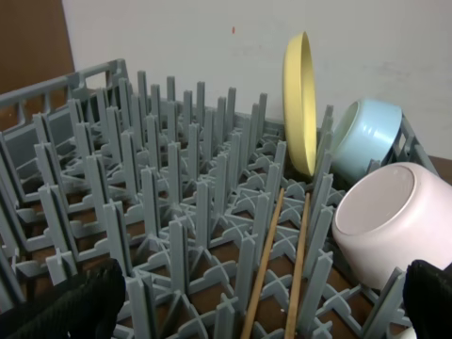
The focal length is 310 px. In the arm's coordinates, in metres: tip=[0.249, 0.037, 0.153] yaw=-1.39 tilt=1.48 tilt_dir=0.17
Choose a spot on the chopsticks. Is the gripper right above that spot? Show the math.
Chopsticks: at (298, 258)
Spot straight below the gripper: below the image
Error right in the image ≈ 0.056 m
Error up in the image ≈ 0.145 m
Image right, in the arm's axes = (cos(yaw), sin(yaw)) = (cos(-1.39), sin(-1.39)) = (0.180, -0.984)
Image up, in the arm's axes = (-sin(yaw), cos(yaw)) = (0.984, 0.180)
Move = error right * image right + error up * image up = 0.056 * (0.180, -0.984) + 0.145 * (0.984, 0.180) = (0.153, -0.029) m
Target = tip + move = (0.249, 0.037) + (0.153, -0.029) = (0.402, 0.008) m
Length of the move = sqrt(0.153^2 + (-0.029)^2) = 0.156 m
Lined up (within 0.02 m)? 0.156 >= 0.02, so no
